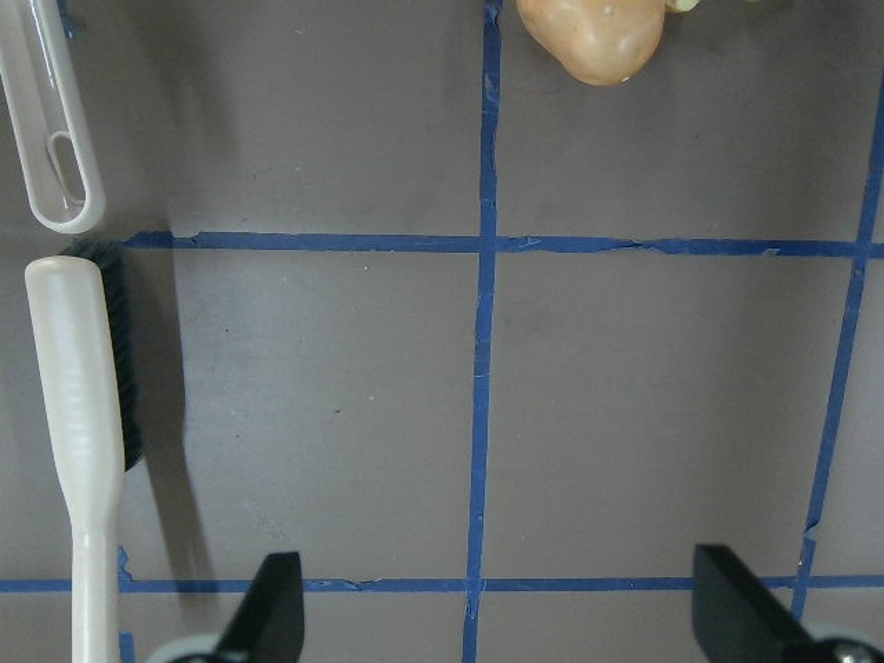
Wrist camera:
Q: Give the two-axis move, ignoring depth, that centers the gripper on the brush handle near (65, 290). No need to be exact.
A: 22 cm to the left, 6 cm up
Q: Does the TCP fall short of the brush handle near (65, 290) after 40 cm along its heading? Yes or no?
A: no
